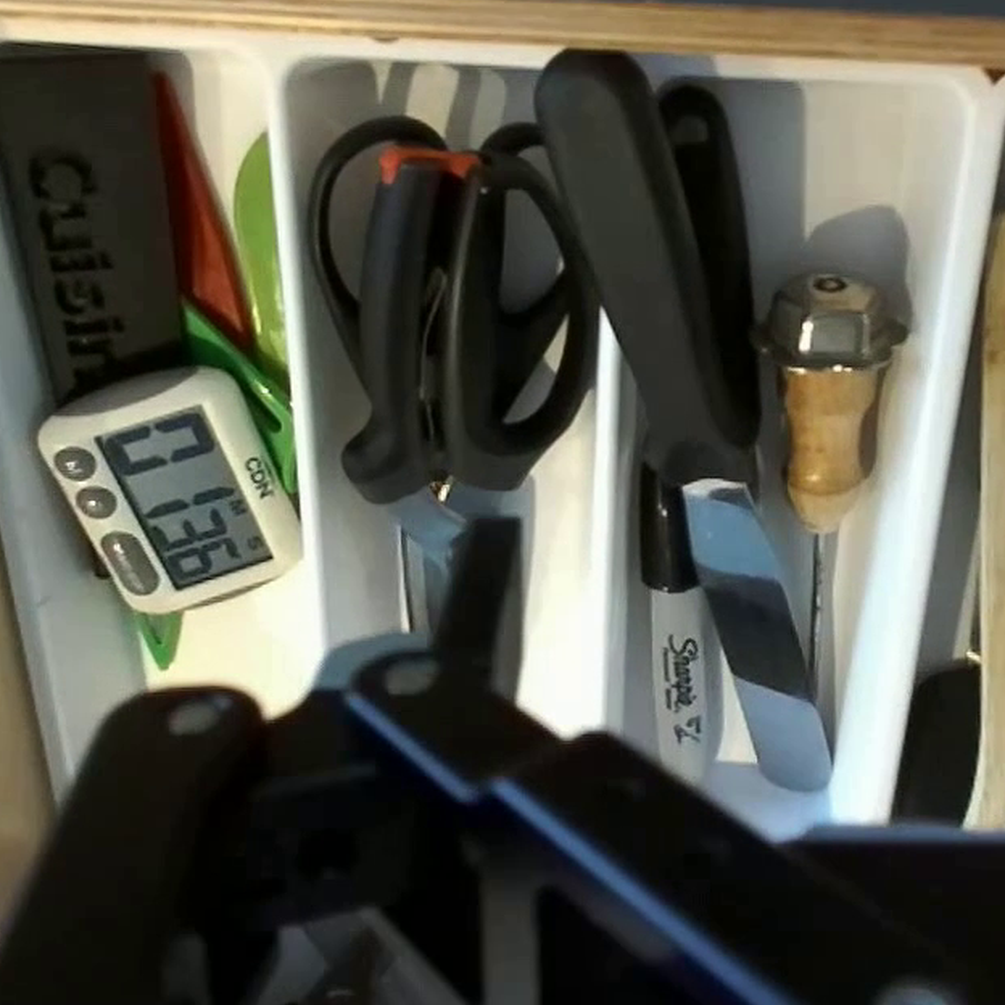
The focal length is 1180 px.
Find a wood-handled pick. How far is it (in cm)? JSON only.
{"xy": [831, 414], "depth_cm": 35.0}
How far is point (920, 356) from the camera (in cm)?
33.8
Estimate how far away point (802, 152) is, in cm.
34.9
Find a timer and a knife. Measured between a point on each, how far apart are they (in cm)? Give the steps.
Timer: at (173, 483), depth ≈ 37.7 cm
Knife: at (616, 253), depth ≈ 30.2 cm
Offset in the image plane ≈ 15.4 cm
Depth offset = 37.7 - 30.2 = 7.5 cm
Straight-line distance = √(offset in the image plane² + depth offset²) = √(15.4² + 7.5²) = 17.1 cm
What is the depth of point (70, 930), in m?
0.082
